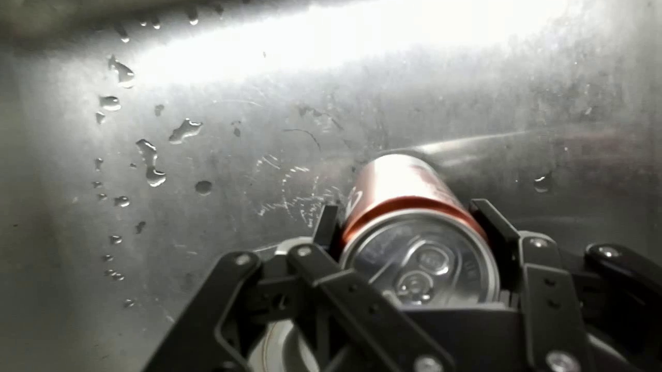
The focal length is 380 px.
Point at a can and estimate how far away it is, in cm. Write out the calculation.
Position in the image: (415, 246)
Opposite edges: (343, 230), (483, 230)
Size in the image = 483 - 343 = 140 px
True size ~ 4.8 cm
Distance = focal length * true size / size in the image = 380 * 4.8 / 140 = 13.0 cm
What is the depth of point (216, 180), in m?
0.233
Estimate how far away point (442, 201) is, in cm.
12.9
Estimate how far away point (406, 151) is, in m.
0.216
